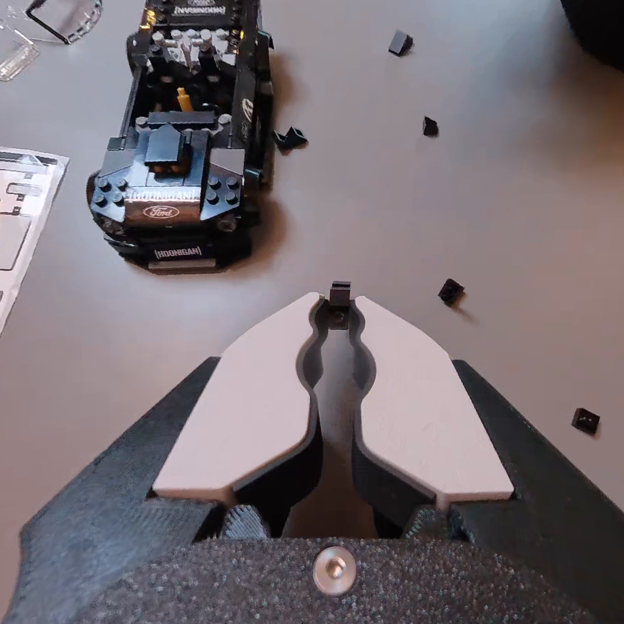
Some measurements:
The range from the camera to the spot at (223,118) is 18.1 centimeters.
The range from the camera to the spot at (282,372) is 9.0 centimeters.
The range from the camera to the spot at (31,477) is 15.0 centimeters.
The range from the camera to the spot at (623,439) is 13.3 centimeters.
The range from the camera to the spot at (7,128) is 22.6 centimeters.
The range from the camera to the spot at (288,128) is 21.2 centimeters.
